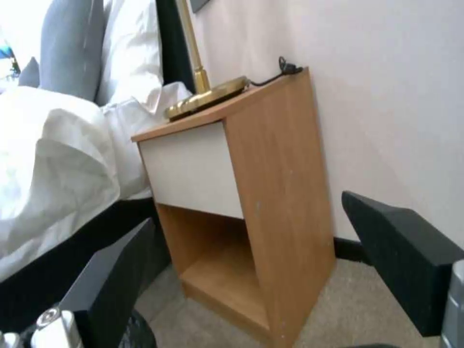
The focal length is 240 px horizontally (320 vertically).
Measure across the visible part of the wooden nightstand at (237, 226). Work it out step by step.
Physical size ≈ 48.2 cm
Edges: (169, 249), (328, 198)
Size in pixels = sqrt((328 - 169)^2 + (249 - 198)^2) = 167 px
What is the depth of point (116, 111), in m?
0.72
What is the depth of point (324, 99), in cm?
60.3
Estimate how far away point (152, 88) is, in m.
0.79
